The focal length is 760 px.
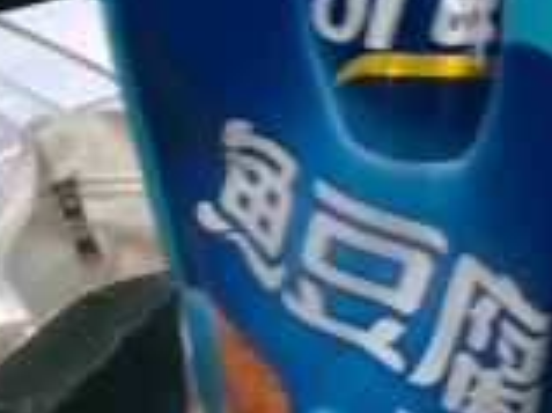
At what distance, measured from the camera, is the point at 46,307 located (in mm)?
303

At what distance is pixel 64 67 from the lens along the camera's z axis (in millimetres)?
633

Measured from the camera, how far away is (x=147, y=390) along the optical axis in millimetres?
85

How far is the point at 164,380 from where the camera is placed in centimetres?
9.0

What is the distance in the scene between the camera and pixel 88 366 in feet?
0.246

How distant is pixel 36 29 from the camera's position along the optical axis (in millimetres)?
700

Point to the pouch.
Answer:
[453,213]

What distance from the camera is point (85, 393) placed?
73 mm

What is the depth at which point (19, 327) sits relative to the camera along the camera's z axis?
202mm
